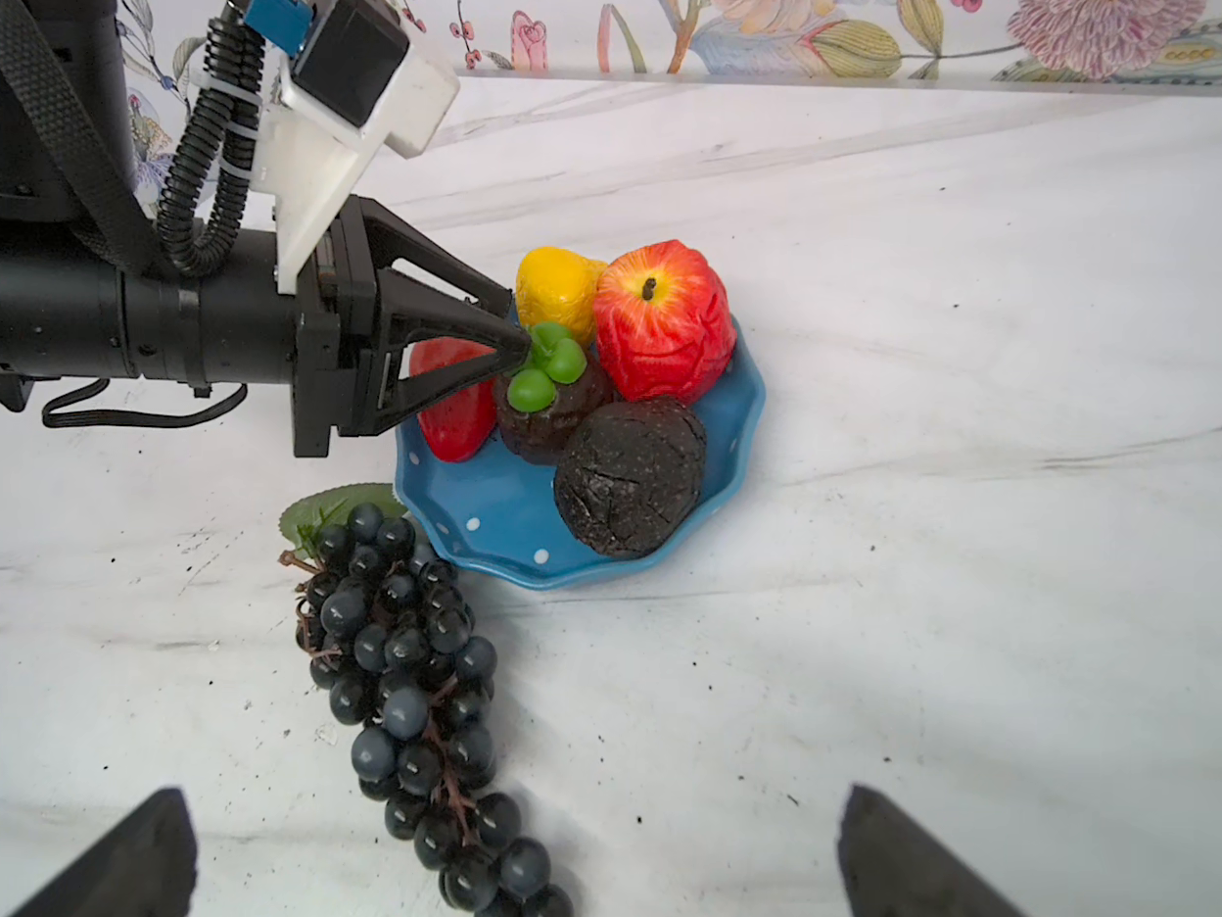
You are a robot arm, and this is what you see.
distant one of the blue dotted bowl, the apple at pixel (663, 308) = the blue dotted bowl
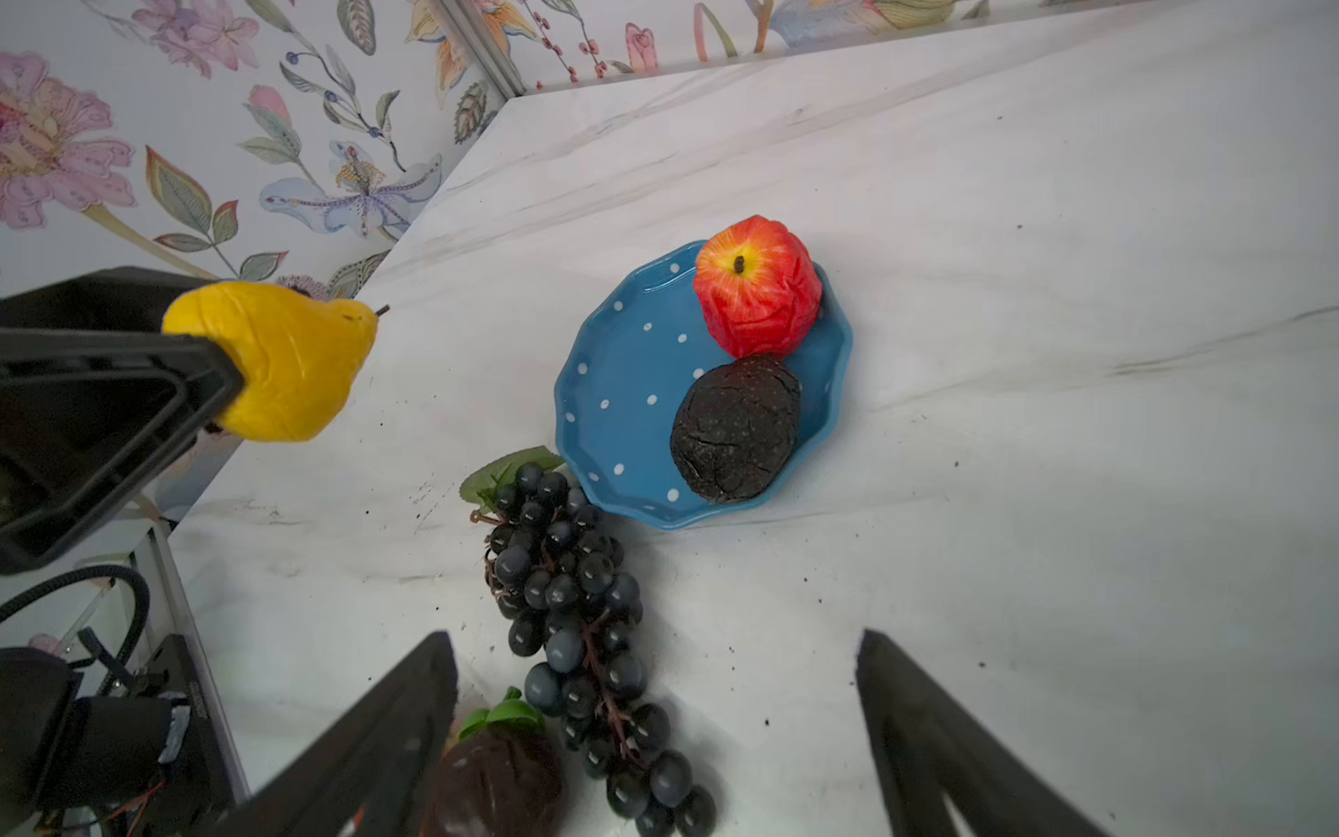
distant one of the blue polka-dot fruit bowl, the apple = the blue polka-dot fruit bowl
